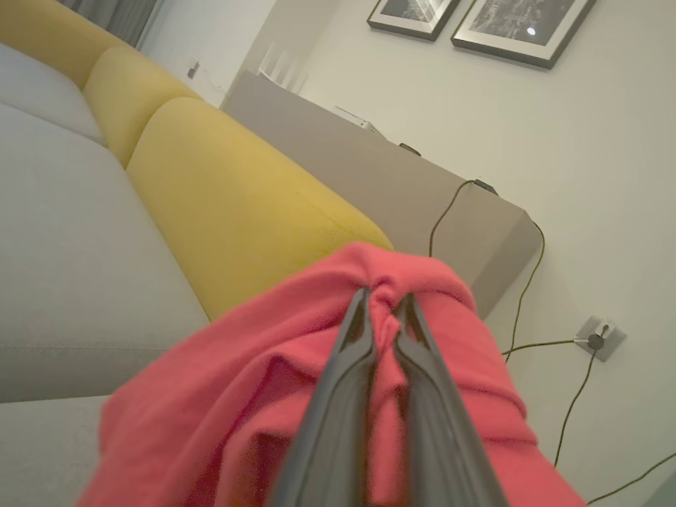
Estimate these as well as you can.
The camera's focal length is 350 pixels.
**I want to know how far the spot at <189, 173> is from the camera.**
42.3 inches

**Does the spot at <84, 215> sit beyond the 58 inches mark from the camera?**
no

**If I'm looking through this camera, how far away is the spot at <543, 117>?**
38.4 inches

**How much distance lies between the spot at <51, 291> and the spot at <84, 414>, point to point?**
11.0 inches

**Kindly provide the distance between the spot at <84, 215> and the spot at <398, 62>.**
48.3 inches

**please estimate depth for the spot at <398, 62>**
55.3 inches

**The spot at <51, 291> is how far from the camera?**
23.6 inches

